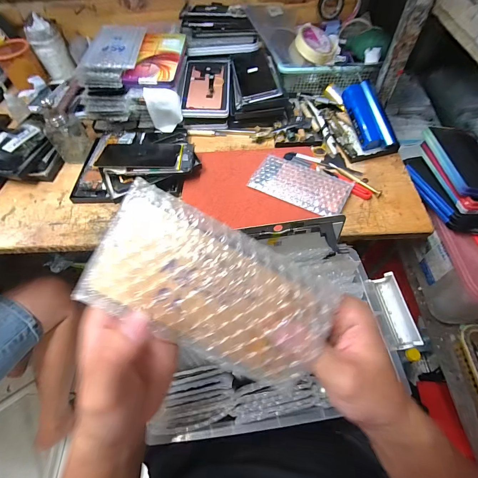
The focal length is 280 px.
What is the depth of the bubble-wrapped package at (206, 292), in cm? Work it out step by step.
Edges: (104, 234), (322, 350)
Real span ≈ 17.4 cm
Apparent span = √((322 − 104)² + (350 − 234)²) = 247 px
Distance from the camera = focal length × real span ÷ apparent span = 280 × 17.4 ÷ 247 = 19.7 cm
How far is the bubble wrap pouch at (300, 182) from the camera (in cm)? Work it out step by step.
Edges: (256, 169), (345, 204)
Real span ≈ 17.5 cm
Apparent span = √((345 − 256)² + (204 − 169)²) = 96 px
Distance from the camera = focal length × real span ÷ apparent span = 280 × 17.5 ÷ 96 = 51.0 cm
